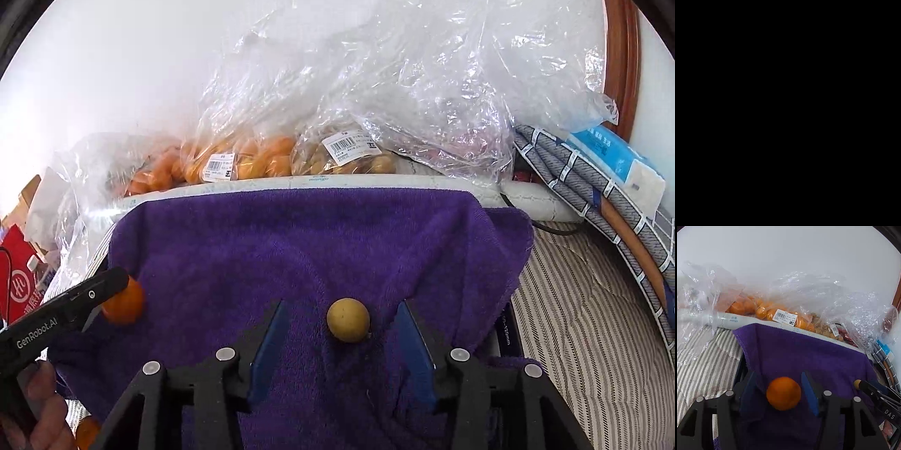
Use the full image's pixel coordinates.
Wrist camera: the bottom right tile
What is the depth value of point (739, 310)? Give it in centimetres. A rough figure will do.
~23 centimetres

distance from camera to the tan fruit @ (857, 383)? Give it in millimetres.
~182 millimetres

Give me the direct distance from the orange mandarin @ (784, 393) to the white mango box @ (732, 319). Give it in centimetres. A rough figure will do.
~17 centimetres

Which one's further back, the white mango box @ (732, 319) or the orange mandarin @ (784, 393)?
the white mango box

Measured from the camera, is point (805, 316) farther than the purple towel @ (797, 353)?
yes

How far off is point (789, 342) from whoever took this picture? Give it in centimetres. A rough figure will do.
~20 centimetres

